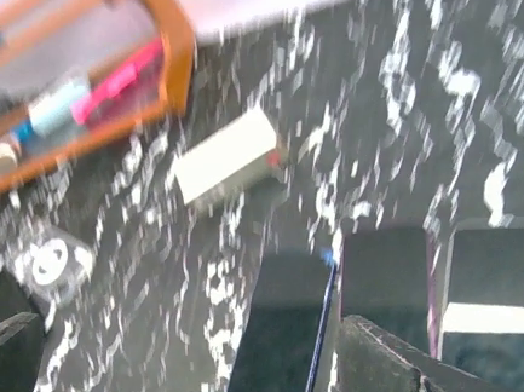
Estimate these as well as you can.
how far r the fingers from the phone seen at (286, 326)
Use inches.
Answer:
12.2 in.
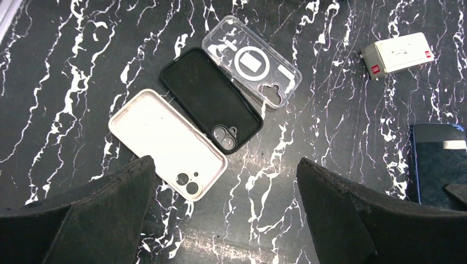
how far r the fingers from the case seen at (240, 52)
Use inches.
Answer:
10.0 in.
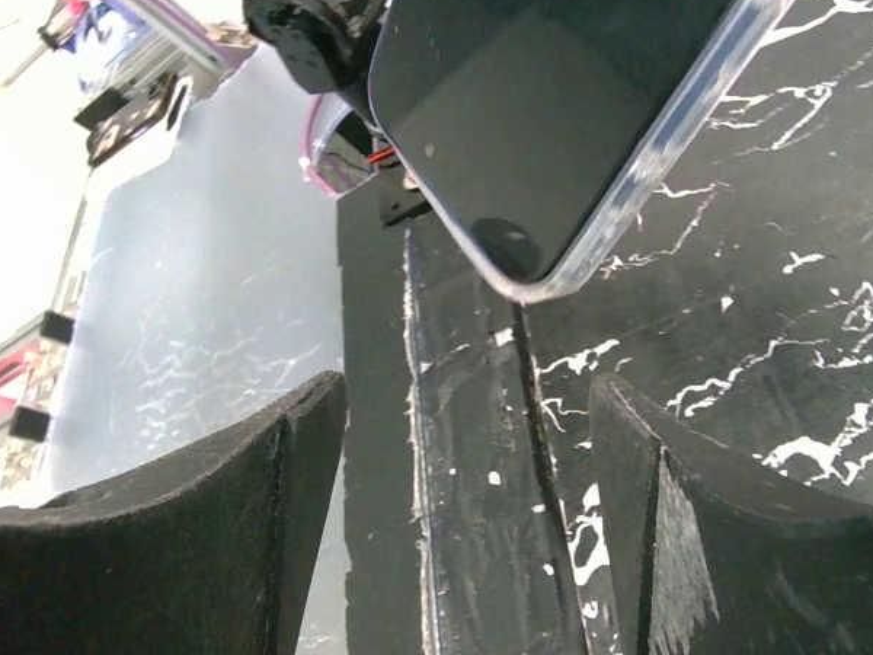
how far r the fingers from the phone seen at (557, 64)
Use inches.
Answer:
3.0 in.
